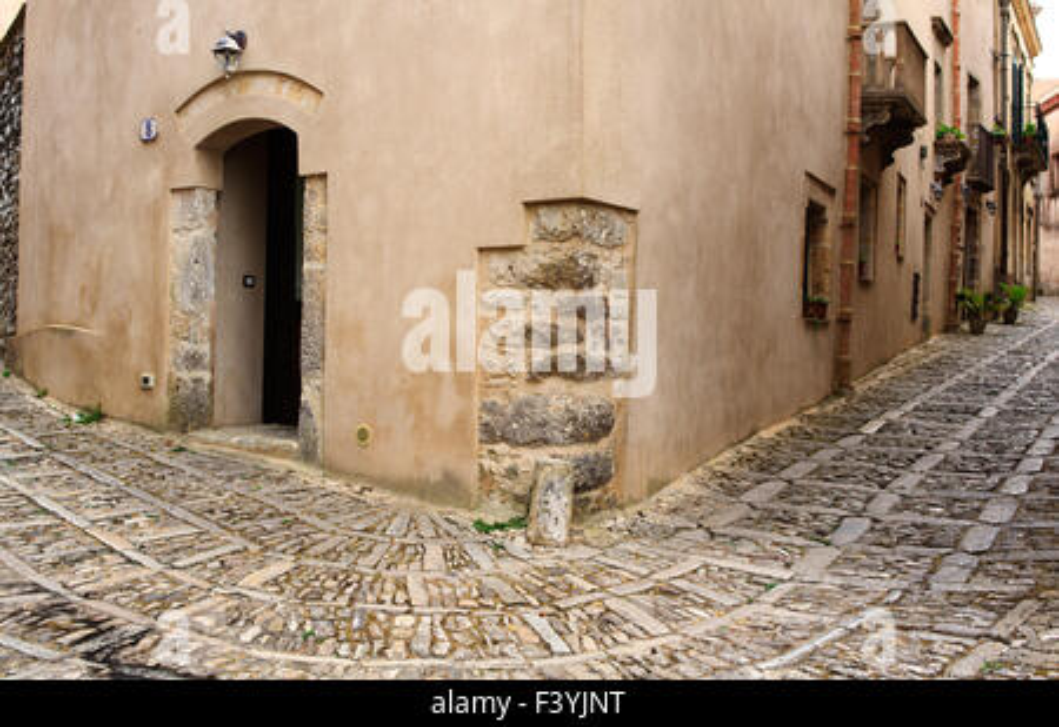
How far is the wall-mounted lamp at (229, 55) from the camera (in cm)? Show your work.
Edges: (241, 29), (223, 72)
Actual span ~ 31.5 cm
Span in pixels = sqrt((241 - 223)**2 + (72 - 29)**2) = 47 px
Focal length ~ 820 px
Depth = focal length * actual span / span in pixels = 820 * 31.5 / 47 = 549.6 cm
